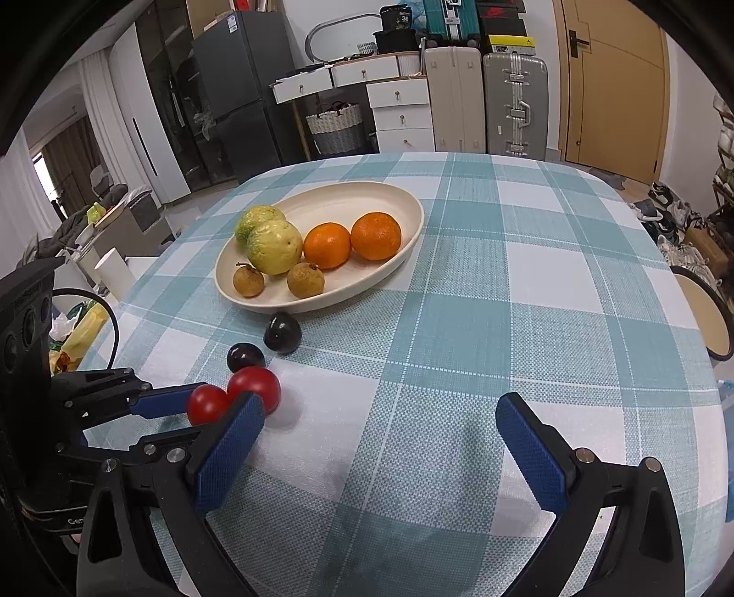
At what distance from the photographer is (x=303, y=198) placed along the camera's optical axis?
30.4 centimetres

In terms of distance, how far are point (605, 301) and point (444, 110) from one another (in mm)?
2090

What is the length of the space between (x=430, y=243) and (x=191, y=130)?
3.36m

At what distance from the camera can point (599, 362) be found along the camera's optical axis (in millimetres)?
136

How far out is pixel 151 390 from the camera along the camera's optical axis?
5.22 inches

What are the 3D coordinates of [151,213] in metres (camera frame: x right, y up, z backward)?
(-1.437, 0.648, -1.235)

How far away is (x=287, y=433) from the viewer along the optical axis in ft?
0.47

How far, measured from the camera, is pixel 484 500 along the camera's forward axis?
10.4 centimetres

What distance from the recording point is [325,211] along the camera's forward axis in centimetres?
29.9

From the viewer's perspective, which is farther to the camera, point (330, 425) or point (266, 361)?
point (266, 361)

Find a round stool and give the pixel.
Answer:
(702, 312)

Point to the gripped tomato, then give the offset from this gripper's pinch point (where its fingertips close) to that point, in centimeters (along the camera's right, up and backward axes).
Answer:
(207, 404), offset (-9.5, -1.1, 0.2)

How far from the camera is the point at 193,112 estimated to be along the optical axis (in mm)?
1835

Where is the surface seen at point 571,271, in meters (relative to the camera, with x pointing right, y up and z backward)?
(0.158, 0.037, -0.191)

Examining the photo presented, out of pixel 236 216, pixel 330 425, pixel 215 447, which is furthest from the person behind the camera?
pixel 236 216

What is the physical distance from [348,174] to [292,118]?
222.6 cm

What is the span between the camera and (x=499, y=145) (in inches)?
65.97

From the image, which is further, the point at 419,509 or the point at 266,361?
the point at 266,361

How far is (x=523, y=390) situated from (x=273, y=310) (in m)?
0.16
